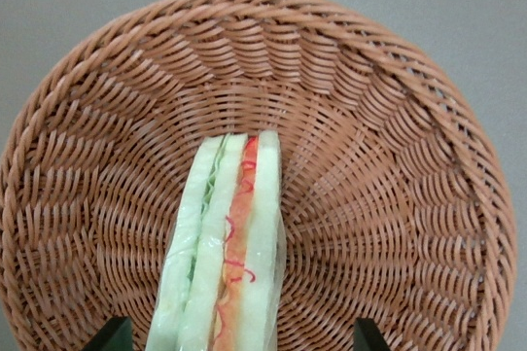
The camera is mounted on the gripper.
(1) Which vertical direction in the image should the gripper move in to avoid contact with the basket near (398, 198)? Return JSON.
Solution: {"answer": "down"}
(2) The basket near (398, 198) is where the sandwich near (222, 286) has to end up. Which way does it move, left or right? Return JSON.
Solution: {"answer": "right"}
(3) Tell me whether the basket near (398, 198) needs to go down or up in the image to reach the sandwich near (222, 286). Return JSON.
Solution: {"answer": "down"}
